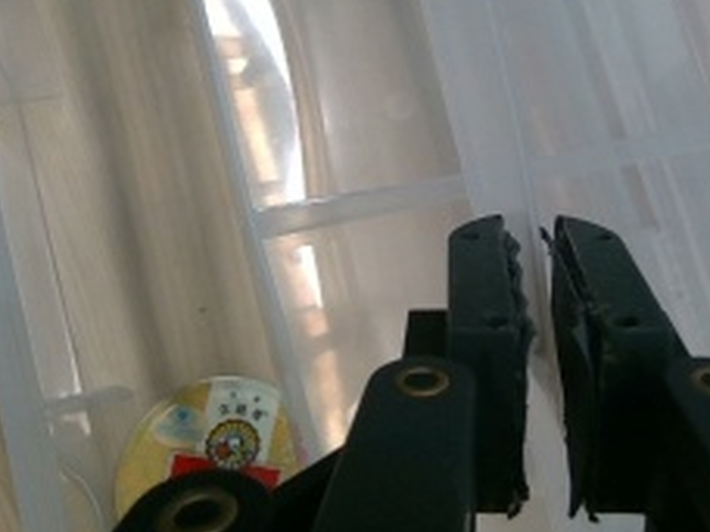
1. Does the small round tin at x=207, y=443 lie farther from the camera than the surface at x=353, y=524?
yes
